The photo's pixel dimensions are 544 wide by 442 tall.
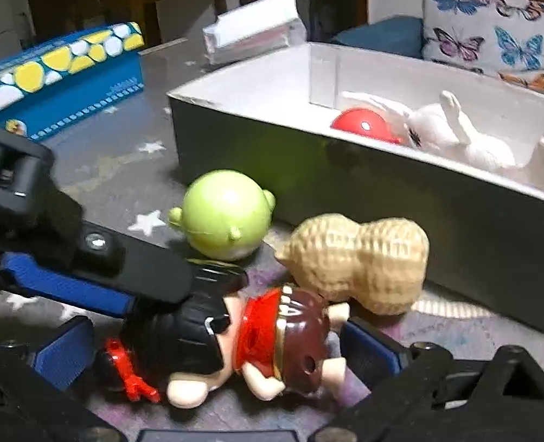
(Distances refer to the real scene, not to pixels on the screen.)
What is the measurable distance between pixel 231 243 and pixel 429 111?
0.620 feet

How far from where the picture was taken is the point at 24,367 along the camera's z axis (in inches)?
2.78

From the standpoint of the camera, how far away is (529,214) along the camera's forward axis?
0.505ft

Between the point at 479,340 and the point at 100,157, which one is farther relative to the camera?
the point at 100,157

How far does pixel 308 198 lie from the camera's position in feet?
0.755

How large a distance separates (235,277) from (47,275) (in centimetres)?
7.9

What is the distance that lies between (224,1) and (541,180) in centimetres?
265.4

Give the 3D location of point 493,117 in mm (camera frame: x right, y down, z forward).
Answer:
(197, -88, 306)

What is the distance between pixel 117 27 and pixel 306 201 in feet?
1.216

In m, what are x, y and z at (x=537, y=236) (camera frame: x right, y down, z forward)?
(0.123, 0.007, 0.156)

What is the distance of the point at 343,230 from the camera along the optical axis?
0.186 m

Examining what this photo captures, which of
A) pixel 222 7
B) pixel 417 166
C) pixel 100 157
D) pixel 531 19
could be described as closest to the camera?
pixel 417 166

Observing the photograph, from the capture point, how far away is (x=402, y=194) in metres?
0.190

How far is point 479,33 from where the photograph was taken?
4.362 feet

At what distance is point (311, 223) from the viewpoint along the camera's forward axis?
0.194 meters

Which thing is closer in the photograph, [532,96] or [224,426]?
[224,426]

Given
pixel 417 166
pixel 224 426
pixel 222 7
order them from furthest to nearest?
pixel 222 7 → pixel 417 166 → pixel 224 426

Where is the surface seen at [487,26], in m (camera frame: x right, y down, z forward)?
(0.888, -0.764, 1.309)

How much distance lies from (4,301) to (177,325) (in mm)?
151

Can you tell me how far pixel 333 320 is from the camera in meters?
0.141

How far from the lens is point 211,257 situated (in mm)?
219

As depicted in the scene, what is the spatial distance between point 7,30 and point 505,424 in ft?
15.354

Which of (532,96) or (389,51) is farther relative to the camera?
(389,51)
